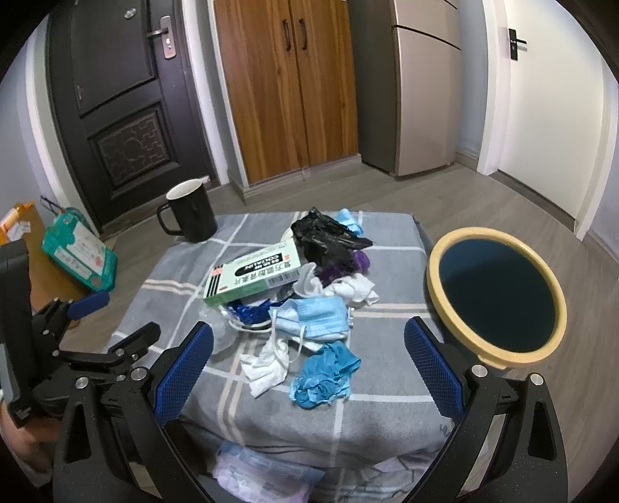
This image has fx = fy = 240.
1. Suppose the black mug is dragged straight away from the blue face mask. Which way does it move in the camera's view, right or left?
Left
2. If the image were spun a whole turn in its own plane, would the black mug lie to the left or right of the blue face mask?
Left
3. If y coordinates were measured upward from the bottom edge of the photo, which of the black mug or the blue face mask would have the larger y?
The black mug
